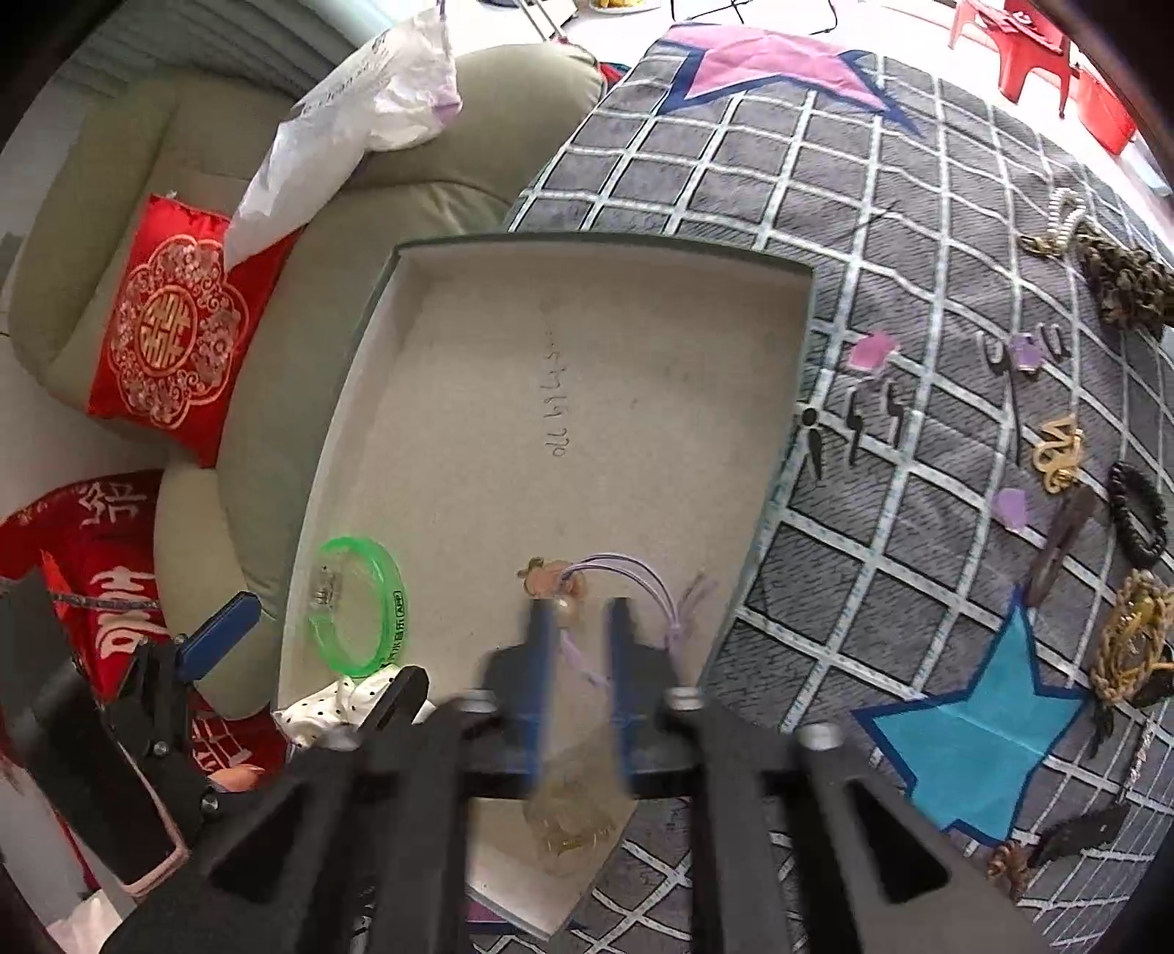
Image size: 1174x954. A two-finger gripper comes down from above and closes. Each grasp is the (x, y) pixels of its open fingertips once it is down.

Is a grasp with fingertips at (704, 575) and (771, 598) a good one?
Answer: Yes

